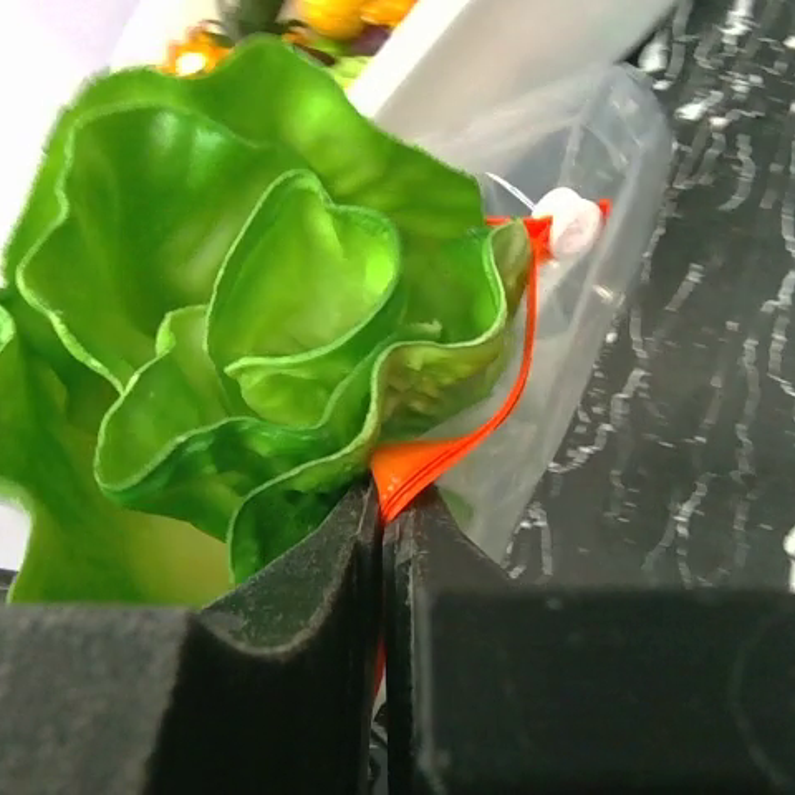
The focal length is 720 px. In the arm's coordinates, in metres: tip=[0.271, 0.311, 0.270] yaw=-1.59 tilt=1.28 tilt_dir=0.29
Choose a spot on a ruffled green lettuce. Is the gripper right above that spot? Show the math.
Ruffled green lettuce: at (244, 315)
Spot straight below the gripper: (388, 487)
Gap right in the picture: about -0.011 m
Gap up in the picture: about 0.033 m
Picture right, in the arm's axes = (cos(yaw), sin(yaw)) = (cos(-1.59), sin(-1.59)) = (-0.019, -1.000)
Picture up, in the arm's axes = (-sin(yaw), cos(yaw)) = (1.000, -0.019)
Move = gap right * picture right + gap up * picture up = -0.011 * (-0.019, -1.000) + 0.033 * (1.000, -0.019) = (0.033, 0.010) m
Target = tip + move = (0.271, 0.311) + (0.033, 0.010) = (0.304, 0.321) m
Distance to move = sqrt(0.033^2 + 0.010^2) = 0.034 m
Lined up (within 0.02 m)? 0.034 >= 0.02, so no
